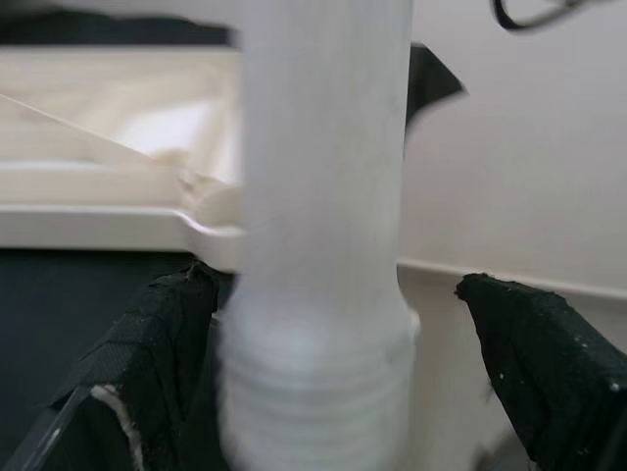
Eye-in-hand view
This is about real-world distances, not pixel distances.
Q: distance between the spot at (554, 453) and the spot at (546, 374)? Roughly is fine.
13 mm
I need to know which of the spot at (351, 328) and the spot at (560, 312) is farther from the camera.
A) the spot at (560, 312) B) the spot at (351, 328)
B)
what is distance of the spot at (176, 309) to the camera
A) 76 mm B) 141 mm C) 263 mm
A)
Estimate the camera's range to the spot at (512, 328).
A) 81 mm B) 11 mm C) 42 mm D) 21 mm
A)
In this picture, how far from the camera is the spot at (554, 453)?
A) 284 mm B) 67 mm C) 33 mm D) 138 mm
B)
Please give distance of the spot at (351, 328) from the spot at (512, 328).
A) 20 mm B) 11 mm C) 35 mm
C)
